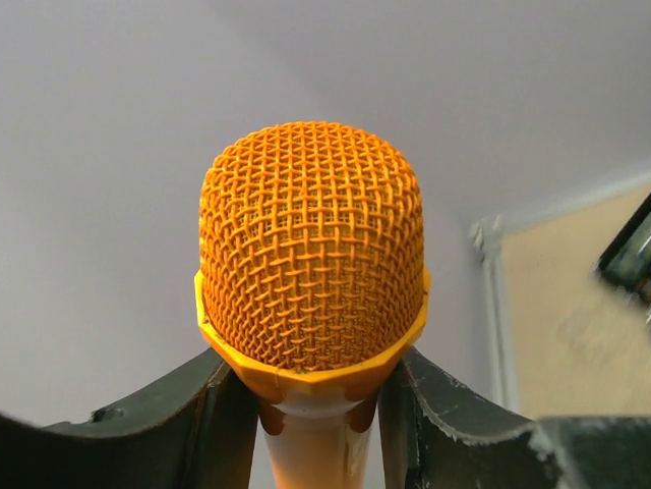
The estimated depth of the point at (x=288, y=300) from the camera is 0.081 metres.
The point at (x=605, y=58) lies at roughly 0.506 metres from the camera.
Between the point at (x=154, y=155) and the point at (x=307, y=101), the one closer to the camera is the point at (x=154, y=155).
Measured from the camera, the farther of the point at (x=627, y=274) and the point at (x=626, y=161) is the point at (x=626, y=161).
